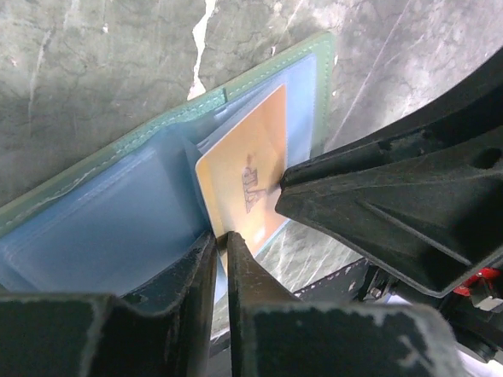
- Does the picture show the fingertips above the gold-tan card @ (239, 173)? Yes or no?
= no
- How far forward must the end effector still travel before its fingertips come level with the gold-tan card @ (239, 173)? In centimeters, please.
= 1.6
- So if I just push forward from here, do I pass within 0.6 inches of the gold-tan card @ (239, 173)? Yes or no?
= no
